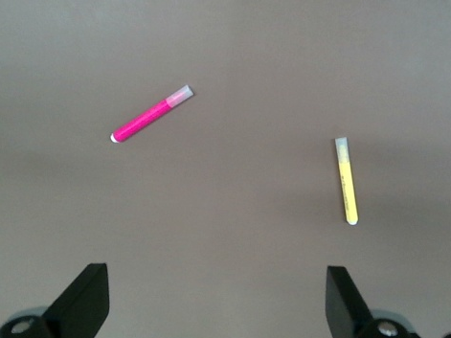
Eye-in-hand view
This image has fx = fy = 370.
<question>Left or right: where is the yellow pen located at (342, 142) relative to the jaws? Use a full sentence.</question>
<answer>Compared with the jaws, the yellow pen located at (342, 142) is off to the right.</answer>
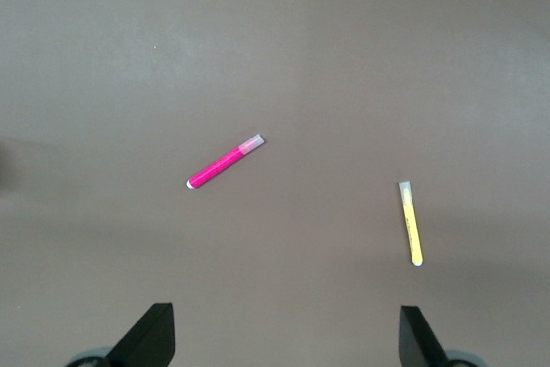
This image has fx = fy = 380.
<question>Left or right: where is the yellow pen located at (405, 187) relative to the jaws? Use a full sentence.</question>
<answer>Compared with the jaws, the yellow pen located at (405, 187) is off to the right.</answer>
